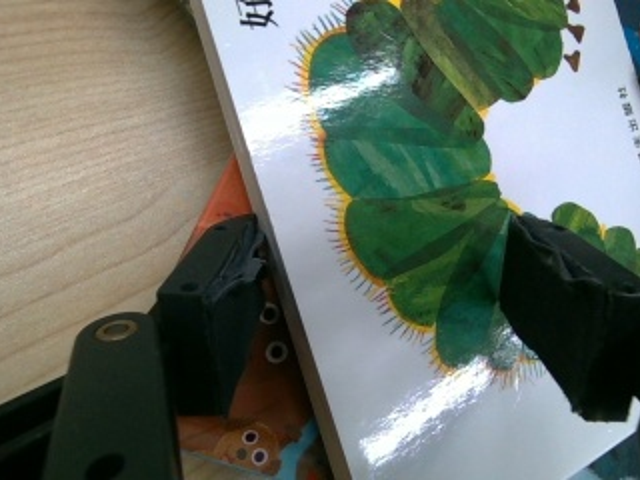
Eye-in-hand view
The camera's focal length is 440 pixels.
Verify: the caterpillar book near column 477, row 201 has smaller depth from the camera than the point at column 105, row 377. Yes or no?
no
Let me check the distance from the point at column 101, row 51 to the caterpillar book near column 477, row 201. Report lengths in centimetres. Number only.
10.8
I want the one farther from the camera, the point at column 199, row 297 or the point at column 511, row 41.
point at column 511, row 41
